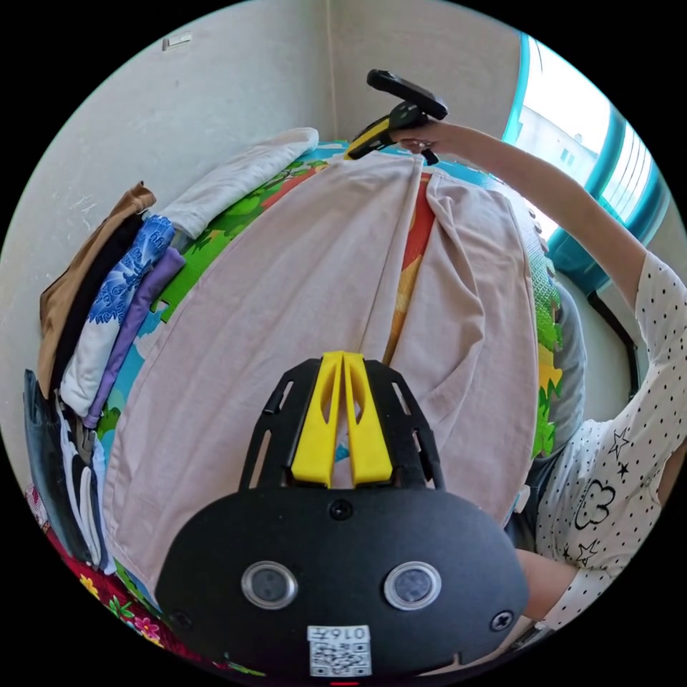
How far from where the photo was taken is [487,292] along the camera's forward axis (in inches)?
9.26

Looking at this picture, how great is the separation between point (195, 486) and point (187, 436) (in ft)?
0.212

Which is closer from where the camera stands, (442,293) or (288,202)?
(442,293)

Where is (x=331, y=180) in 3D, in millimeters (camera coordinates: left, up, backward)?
(28, 366, -348)

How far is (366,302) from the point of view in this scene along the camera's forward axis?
0.236 meters

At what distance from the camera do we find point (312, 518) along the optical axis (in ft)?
0.142

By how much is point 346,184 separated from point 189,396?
1.540 feet

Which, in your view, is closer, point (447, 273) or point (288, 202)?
point (447, 273)

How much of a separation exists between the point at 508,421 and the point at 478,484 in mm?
79

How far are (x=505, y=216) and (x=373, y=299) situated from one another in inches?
15.10

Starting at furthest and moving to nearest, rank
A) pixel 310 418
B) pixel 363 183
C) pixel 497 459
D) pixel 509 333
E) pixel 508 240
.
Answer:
pixel 363 183, pixel 508 240, pixel 509 333, pixel 497 459, pixel 310 418

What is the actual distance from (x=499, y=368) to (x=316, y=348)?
8.62 inches

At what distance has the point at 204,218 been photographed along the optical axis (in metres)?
0.303

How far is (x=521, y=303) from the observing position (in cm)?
22.5

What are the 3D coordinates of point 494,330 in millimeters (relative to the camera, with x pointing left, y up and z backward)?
(-192, 24, -217)

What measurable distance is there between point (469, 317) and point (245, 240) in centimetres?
36.6

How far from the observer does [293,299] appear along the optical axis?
24.2 cm

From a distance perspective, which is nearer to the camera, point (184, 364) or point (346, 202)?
point (184, 364)

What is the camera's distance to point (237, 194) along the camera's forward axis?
332 millimetres

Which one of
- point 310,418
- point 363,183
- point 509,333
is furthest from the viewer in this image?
point 363,183

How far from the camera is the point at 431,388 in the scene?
0.643 ft

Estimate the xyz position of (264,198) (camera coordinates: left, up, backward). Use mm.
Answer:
(178, 335, -354)

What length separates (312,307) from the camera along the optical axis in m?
0.237
